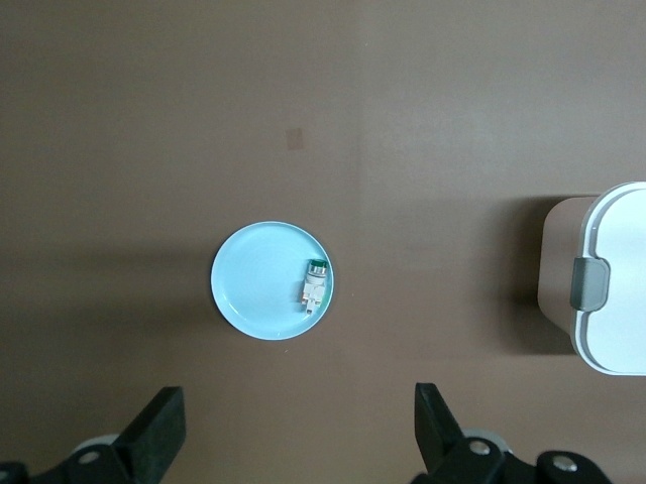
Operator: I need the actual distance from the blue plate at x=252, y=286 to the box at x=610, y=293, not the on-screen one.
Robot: It's about 47.3 centimeters.
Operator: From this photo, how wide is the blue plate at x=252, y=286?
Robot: I'd put it at 18.7 centimeters.
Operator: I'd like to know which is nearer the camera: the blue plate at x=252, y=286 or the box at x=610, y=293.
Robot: the box
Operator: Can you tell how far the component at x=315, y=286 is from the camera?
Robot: Roughly 57.4 centimeters from the viewpoint.
